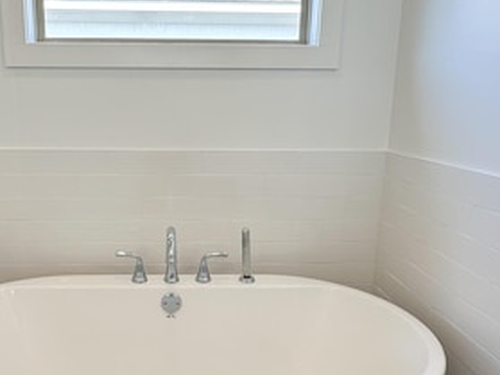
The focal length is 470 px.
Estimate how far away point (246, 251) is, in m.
1.74
